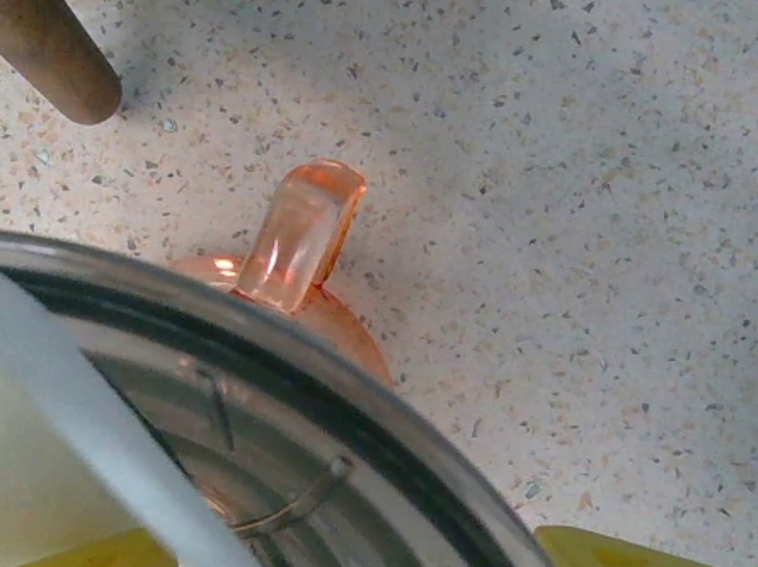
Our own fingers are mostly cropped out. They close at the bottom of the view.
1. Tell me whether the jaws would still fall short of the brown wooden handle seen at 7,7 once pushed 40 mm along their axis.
yes
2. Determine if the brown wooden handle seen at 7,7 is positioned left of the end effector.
yes
